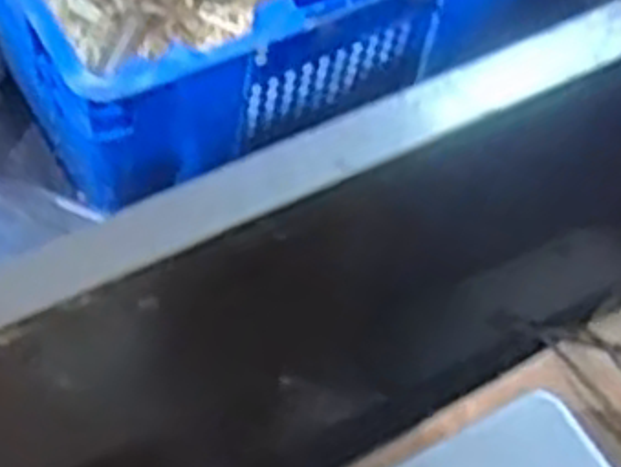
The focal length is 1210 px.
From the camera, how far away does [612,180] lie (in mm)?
1596

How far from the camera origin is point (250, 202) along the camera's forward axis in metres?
0.769

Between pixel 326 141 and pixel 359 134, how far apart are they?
23mm

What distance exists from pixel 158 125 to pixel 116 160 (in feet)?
0.161

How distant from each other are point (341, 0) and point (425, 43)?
0.540 feet

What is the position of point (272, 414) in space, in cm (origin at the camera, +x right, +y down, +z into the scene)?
(-4.4, 20.5, 138.7)

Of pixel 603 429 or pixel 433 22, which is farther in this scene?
pixel 433 22

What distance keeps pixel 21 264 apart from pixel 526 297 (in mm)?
982

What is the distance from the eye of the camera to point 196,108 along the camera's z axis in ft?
2.735

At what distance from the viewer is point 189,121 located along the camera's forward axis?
0.844m

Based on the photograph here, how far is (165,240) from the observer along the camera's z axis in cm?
75.0

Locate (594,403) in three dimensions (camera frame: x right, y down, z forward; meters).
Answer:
(0.185, 0.111, 0.813)

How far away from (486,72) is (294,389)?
655 millimetres

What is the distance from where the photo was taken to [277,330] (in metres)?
1.280

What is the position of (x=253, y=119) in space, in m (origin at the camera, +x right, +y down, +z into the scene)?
(-0.042, -0.084, 0.896)

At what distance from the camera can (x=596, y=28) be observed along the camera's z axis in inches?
34.17

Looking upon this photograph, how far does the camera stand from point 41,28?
2.539ft

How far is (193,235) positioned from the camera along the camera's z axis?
29.69 inches

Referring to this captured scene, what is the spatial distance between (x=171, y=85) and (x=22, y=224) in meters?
0.229
